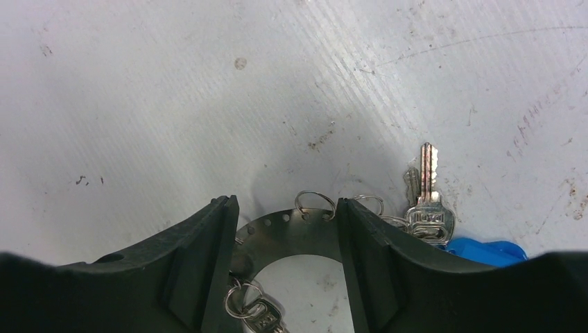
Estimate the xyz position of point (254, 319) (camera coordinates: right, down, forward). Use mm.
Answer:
(-23, 94, 184)

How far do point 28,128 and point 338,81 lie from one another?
0.202m

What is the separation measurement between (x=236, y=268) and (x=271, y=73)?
11.6 cm

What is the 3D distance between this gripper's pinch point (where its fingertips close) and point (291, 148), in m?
0.034

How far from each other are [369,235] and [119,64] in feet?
0.570

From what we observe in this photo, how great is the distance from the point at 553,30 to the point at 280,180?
152 mm

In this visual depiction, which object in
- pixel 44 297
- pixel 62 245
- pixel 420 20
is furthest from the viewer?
pixel 62 245

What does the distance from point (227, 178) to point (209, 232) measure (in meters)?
0.075

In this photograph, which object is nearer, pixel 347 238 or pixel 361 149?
pixel 347 238

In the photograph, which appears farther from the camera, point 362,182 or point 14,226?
point 14,226

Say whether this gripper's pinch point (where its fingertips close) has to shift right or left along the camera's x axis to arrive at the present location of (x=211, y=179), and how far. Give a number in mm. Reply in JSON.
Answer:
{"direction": "left", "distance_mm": 45}

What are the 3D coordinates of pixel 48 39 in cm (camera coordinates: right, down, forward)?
(-15.0, -7.8, 18.4)

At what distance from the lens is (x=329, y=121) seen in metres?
0.163

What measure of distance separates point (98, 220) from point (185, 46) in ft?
0.412

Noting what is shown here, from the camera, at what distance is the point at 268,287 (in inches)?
7.17

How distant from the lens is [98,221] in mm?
196

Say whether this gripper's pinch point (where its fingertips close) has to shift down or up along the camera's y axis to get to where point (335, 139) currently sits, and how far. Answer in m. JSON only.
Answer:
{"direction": "up", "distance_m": 0.033}

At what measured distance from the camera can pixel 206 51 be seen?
0.553 ft

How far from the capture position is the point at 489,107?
149 mm

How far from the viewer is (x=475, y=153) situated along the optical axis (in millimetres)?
153

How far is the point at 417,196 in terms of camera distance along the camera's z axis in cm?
16.0

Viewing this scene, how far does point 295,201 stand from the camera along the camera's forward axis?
172mm

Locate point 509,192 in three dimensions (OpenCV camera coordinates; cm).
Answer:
(11.2, 1.4, 15.3)

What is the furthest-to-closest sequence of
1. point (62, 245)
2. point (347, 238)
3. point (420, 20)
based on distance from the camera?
point (62, 245)
point (420, 20)
point (347, 238)

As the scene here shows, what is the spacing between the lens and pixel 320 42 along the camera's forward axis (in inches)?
6.22

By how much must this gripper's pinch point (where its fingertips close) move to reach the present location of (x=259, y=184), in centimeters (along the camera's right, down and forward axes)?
(-1.6, -0.8, 2.5)

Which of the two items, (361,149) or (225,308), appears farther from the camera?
(225,308)
